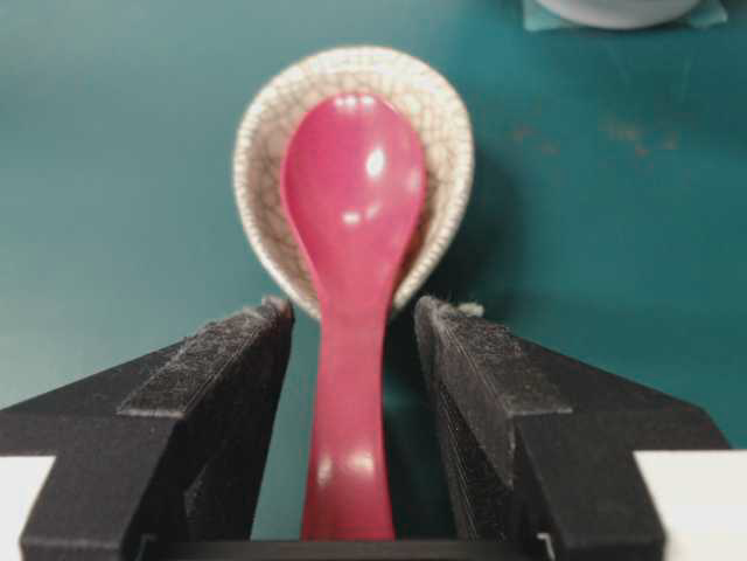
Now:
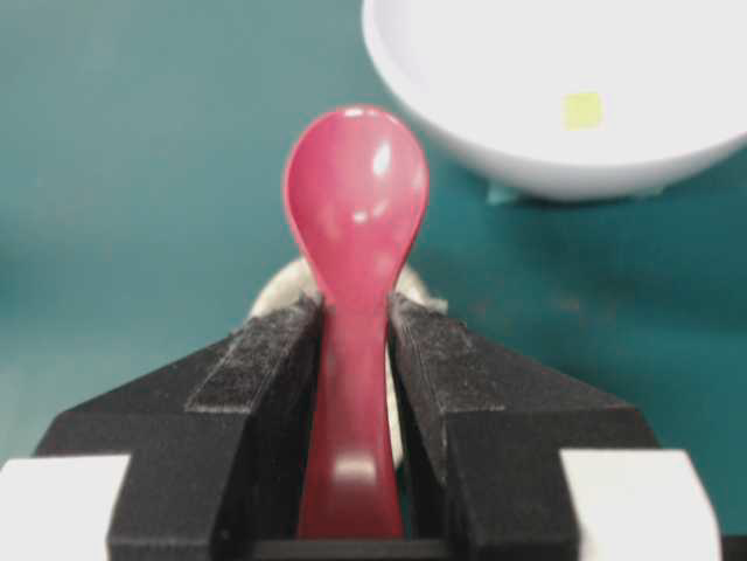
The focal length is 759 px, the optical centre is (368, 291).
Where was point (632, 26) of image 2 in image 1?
out of view
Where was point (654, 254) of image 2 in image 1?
[725, 79]
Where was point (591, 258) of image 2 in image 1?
[650, 86]
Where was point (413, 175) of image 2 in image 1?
moved
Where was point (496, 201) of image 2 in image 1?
[535, 27]
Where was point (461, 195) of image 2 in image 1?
[493, 24]
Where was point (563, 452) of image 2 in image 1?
on the gripper
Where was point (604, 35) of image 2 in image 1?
out of view
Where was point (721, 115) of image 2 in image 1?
out of view
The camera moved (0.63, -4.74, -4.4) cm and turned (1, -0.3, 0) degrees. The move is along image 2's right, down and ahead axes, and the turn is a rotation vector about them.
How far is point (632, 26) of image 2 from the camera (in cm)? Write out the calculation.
In image 1: out of view, so can't triangulate
Depth by eye ≈ 31.2 cm
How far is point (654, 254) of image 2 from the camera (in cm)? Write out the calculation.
In image 1: (725, 79)
Lens distortion: small
With the camera's turn undone = (725, 79) rotated by (-1, 0.3, 0) degrees = (728, 93)
Shift in y = 93 − 254 = -161 px
Pixels from centre = 93 − 291 = -198 px
Depth = (focal length × move down − pixels from centre × move ahead) ÷ shift = (759 × (-4.74) − (-198) × (-4.4)) ÷ (-161) = (-3597.66 − 871.2) ÷ (-161) = -4468.86 ÷ (-161) = 27.8 cm
